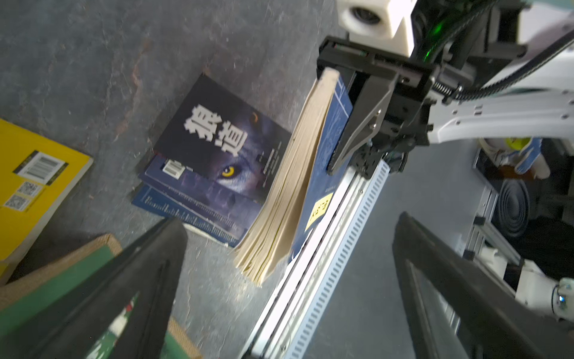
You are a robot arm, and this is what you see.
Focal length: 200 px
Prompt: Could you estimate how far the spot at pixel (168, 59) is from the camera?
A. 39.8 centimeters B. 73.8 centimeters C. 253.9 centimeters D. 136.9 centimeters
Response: A. 39.8 centimeters

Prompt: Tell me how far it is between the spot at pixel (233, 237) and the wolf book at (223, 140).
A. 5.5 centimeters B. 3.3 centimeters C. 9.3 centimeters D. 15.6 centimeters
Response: D. 15.6 centimeters

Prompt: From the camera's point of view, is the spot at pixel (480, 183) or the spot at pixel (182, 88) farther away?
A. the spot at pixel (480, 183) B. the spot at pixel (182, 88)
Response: A. the spot at pixel (480, 183)

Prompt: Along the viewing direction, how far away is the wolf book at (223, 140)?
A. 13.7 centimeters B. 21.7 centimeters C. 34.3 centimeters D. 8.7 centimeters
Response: C. 34.3 centimeters

